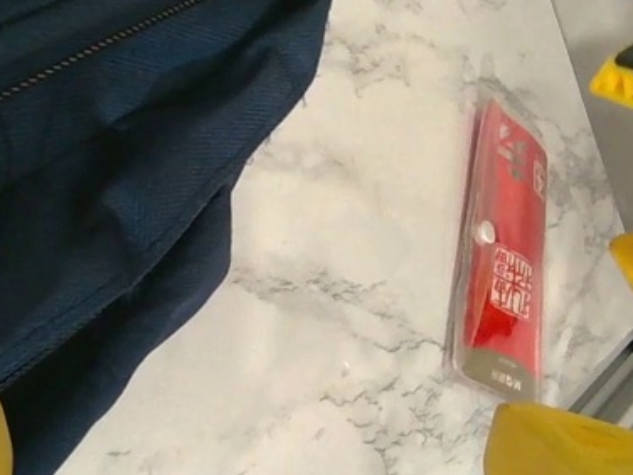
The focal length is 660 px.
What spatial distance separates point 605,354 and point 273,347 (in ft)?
0.94

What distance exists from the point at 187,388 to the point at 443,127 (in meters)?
0.21

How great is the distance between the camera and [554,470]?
0.260ft

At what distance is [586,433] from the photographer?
85 mm

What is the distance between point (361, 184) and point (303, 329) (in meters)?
0.08

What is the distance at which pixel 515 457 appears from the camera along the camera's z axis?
89 mm

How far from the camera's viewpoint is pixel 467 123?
0.39 m

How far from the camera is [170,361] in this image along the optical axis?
0.732 feet

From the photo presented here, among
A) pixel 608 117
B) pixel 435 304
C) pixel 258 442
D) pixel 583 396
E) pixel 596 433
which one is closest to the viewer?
pixel 596 433

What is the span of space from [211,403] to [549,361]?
242mm

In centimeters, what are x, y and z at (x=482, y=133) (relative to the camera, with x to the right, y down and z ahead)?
(9.4, -5.9, 38.9)

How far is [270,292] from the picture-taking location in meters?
0.26

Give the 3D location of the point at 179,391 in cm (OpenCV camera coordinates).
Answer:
(-4.7, 5.3, 22.3)

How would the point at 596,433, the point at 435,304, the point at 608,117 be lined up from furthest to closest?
the point at 608,117, the point at 435,304, the point at 596,433

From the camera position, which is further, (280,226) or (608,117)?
(608,117)

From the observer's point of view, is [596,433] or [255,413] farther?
[255,413]

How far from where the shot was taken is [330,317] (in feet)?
0.92

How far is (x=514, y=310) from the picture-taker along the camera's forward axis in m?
0.37

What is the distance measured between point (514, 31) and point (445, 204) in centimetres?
16.4

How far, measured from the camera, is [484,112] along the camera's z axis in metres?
0.40

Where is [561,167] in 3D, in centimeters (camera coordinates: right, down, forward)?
(16.2, -4.7, 45.9)

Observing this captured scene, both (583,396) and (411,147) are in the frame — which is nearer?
(411,147)

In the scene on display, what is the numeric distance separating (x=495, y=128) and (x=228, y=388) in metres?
0.24
